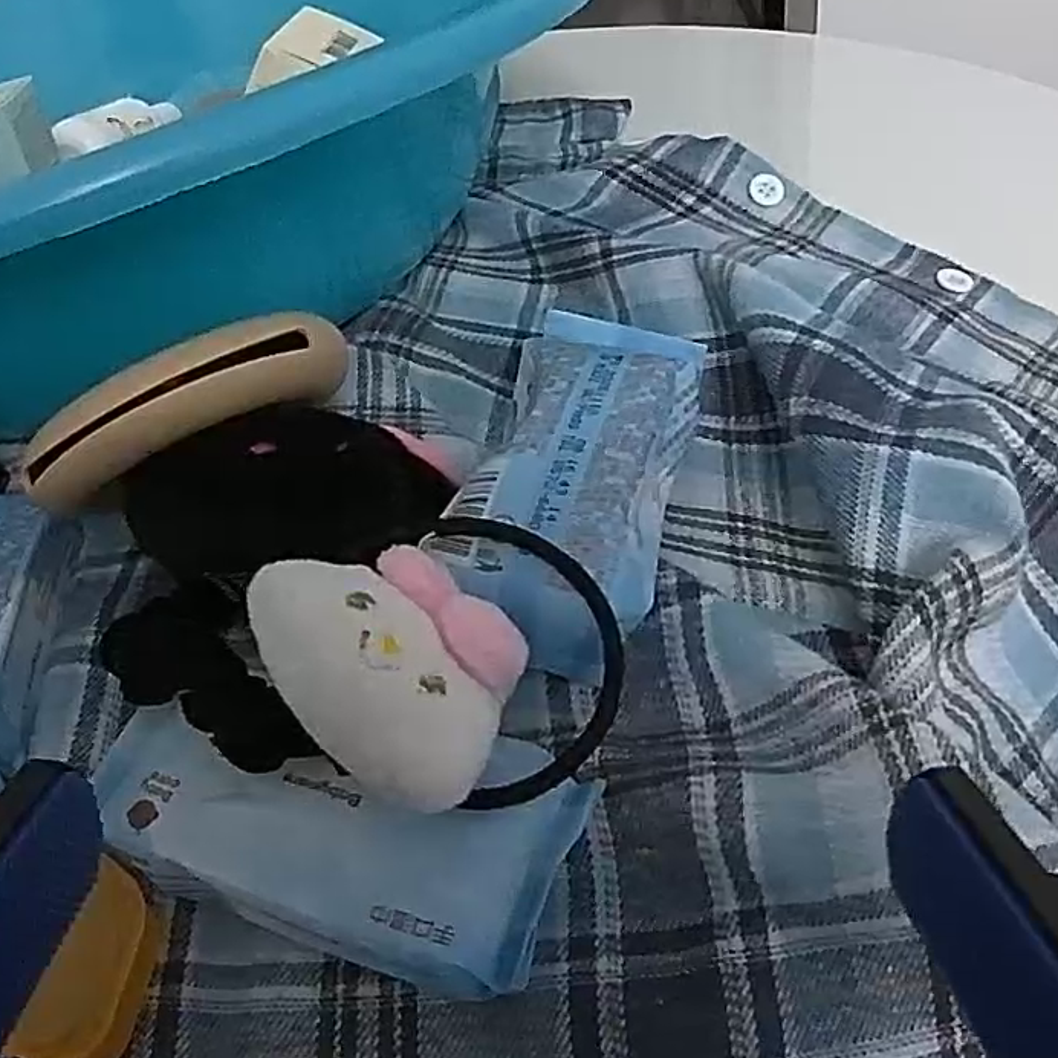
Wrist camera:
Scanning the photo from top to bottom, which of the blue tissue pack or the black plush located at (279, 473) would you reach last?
the blue tissue pack
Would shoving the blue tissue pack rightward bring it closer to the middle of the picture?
yes
